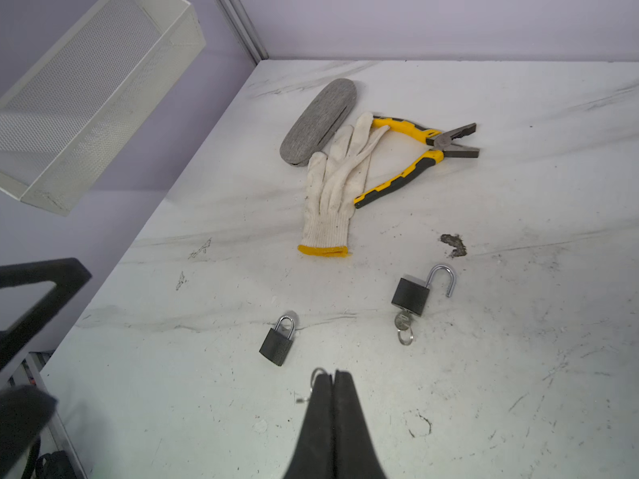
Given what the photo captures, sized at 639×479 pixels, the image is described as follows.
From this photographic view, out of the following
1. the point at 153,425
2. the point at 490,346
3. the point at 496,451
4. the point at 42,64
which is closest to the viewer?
the point at 496,451

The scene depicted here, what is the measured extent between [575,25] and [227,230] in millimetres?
532

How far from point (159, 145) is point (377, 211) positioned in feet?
1.536

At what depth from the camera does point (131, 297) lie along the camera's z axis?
1.530ft

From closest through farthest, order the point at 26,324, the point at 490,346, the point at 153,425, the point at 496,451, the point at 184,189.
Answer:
the point at 26,324 → the point at 496,451 → the point at 490,346 → the point at 153,425 → the point at 184,189

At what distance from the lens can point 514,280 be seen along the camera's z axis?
257mm

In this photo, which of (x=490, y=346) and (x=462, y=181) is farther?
(x=462, y=181)

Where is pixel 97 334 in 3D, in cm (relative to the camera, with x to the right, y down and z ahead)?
(-36.1, 14.4, 46.3)

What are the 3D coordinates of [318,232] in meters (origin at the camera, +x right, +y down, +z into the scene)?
(0.000, -0.009, 0.359)

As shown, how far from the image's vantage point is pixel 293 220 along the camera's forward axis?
0.396m

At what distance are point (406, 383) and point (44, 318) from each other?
27.4 centimetres

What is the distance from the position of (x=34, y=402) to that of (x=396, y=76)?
1.648ft

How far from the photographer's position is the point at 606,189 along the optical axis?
25.5cm

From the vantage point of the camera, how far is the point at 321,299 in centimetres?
33.0

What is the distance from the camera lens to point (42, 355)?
513mm

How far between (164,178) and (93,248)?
176 millimetres

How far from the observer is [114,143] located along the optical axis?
387 mm

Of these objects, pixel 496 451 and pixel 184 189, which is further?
pixel 184 189

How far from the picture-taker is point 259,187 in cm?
45.4

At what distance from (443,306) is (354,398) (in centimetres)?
22.6

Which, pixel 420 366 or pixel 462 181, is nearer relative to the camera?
pixel 420 366

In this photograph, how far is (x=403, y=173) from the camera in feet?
1.095

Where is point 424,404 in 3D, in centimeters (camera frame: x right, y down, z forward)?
(9.7, 14.2, 24.8)
